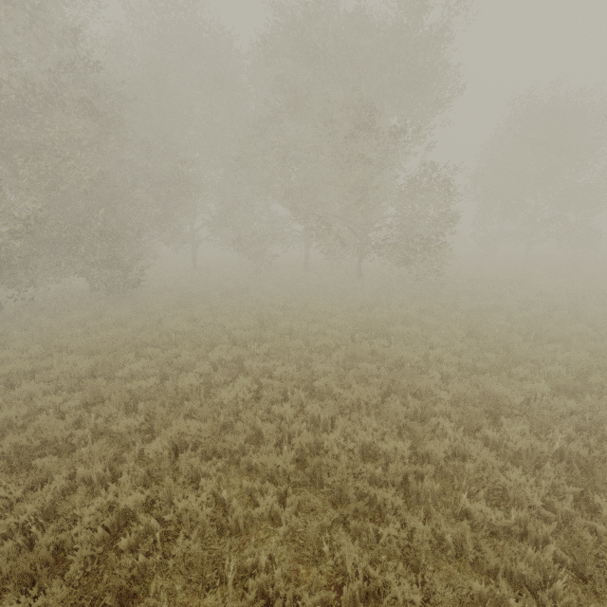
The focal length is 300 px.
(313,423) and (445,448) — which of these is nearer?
(445,448)

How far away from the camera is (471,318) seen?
11.6 m

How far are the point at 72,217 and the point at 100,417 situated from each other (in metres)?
13.7

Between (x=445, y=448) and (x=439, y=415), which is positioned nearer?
(x=445, y=448)

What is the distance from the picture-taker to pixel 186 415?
21.7 feet

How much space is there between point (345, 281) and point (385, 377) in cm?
1201

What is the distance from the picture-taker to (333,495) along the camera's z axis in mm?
4699

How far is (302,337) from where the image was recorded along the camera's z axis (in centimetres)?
1049

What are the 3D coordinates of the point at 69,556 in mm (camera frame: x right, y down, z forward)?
(-2770, 2995, 3596)

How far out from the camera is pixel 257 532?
418 cm

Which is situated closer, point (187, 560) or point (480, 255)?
point (187, 560)

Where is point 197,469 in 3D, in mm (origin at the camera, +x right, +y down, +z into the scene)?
(-1768, 2767, 5074)

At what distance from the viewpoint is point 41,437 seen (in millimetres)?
5613

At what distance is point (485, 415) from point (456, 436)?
0.89m

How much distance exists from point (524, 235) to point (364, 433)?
2817 centimetres

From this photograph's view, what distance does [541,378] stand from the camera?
7.48 metres

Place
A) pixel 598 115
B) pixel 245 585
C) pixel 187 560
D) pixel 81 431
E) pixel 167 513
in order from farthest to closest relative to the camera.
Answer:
pixel 598 115 > pixel 81 431 > pixel 167 513 > pixel 245 585 > pixel 187 560

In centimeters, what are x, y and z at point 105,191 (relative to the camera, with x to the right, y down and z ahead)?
(-1004, -571, 1541)

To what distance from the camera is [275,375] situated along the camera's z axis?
24.6 ft

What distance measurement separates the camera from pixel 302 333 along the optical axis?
10.5 metres

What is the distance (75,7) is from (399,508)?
2289 centimetres

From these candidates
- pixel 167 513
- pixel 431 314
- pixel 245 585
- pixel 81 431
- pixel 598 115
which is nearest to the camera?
pixel 245 585

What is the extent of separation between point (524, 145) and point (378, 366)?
85.8ft
